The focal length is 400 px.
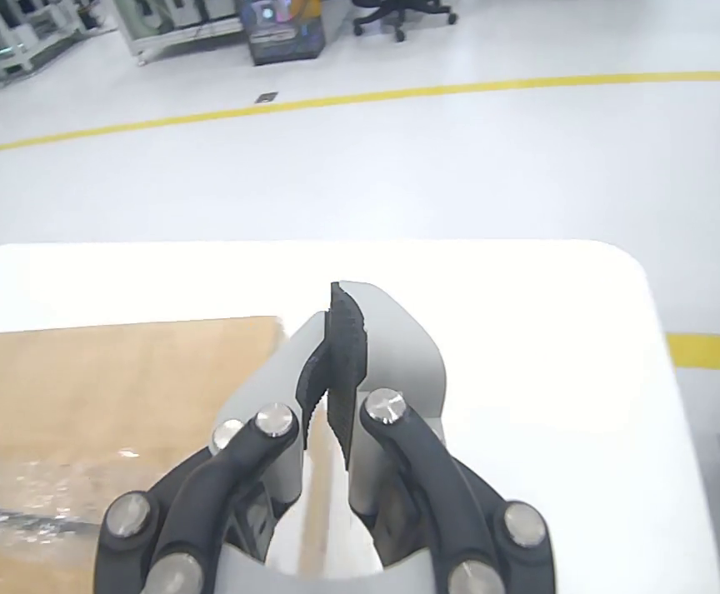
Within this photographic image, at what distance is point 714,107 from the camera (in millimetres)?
1581

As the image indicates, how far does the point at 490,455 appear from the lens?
12.64 inches

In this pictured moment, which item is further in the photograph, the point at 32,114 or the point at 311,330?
the point at 32,114

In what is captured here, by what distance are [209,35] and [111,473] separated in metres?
3.52

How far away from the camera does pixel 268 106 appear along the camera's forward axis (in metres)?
2.20

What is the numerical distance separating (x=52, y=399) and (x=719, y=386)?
124.0 cm

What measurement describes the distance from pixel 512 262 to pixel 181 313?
389 mm

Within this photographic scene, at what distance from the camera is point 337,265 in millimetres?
483

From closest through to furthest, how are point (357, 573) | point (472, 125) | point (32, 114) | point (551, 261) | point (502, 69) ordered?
point (357, 573) → point (551, 261) → point (472, 125) → point (502, 69) → point (32, 114)

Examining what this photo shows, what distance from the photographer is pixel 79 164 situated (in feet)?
7.18

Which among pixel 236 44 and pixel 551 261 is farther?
pixel 236 44

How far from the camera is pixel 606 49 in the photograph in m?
2.01

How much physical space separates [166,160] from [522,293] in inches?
83.56

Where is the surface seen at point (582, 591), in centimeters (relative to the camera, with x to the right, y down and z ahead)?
(14.8, 19.6, 25.4)

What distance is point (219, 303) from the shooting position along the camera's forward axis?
0.48 metres

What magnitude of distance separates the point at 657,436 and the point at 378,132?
5.743ft

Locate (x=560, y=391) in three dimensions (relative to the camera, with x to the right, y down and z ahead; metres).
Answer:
(0.169, 0.082, 0.345)

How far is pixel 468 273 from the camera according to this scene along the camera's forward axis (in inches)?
17.49

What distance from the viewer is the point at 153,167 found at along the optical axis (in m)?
2.01

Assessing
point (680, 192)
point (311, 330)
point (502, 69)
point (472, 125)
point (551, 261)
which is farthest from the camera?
point (502, 69)

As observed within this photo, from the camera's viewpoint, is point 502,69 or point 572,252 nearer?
point 572,252

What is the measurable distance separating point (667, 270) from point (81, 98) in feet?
12.38

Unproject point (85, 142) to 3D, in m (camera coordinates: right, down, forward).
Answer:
(-1.723, -0.964, 2.377)
